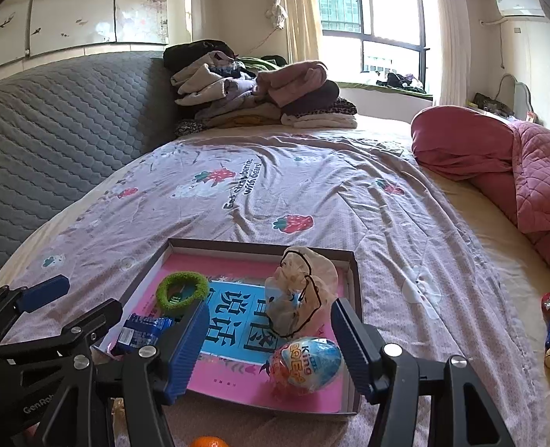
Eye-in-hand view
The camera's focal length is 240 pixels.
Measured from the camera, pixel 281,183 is 57.2 cm away.
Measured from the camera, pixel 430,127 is 62.8 cm away.
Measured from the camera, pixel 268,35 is 204.7 cm away.
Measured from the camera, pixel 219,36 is 206.2 cm away.
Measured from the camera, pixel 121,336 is 21.8 cm away.
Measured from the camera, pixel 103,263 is 36.4 cm away.
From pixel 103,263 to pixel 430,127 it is 96.0 cm.
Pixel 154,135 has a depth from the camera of 107.0 cm.
